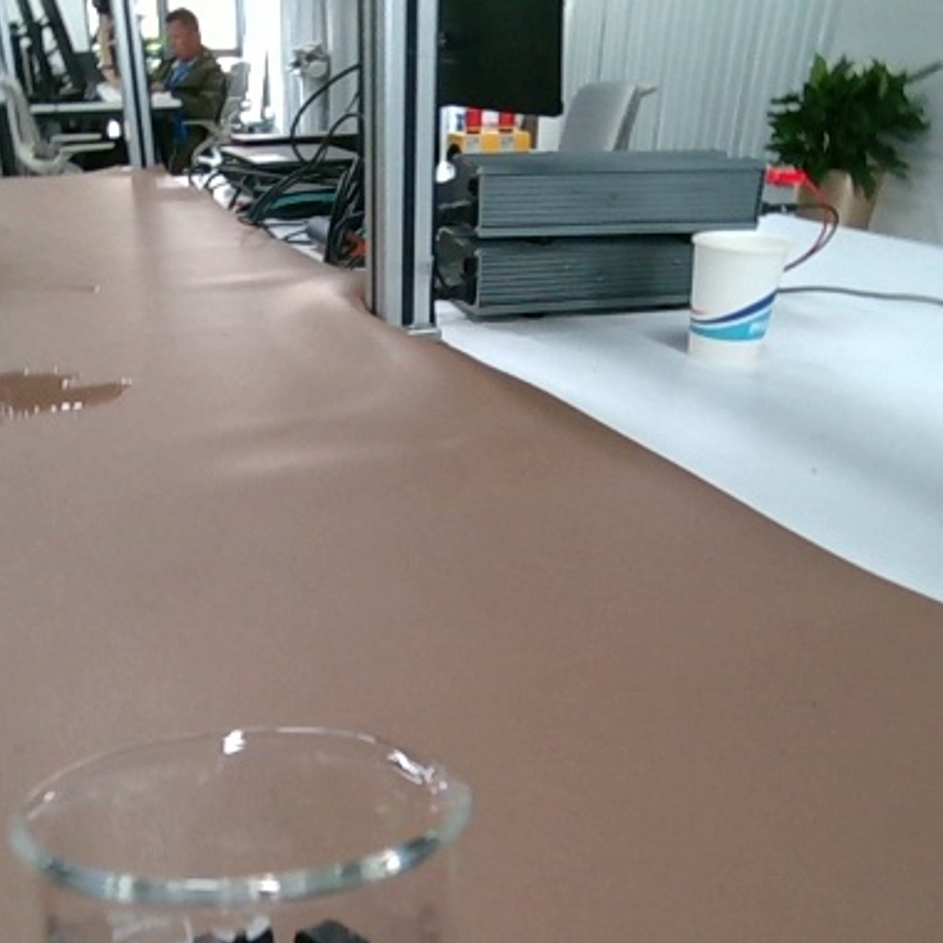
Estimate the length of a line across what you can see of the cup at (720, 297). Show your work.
Real span ≈ 5.6 cm
Edges: (690, 296), (772, 300)
Apparent span = √((772 − 690)² + (300 − 296)²) = 82 px
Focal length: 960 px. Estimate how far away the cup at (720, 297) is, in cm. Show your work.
Depth = focal length × real span ÷ apparent span = 960 × 5.6 ÷ 82 = 65.6 cm
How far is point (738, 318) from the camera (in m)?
0.686
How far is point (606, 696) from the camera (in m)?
0.337
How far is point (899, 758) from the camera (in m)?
0.305
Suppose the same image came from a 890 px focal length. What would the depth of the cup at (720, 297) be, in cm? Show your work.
Depth = focal length × real span ÷ apparent span = 890 × 5.6 ÷ 82 = 60.8 cm
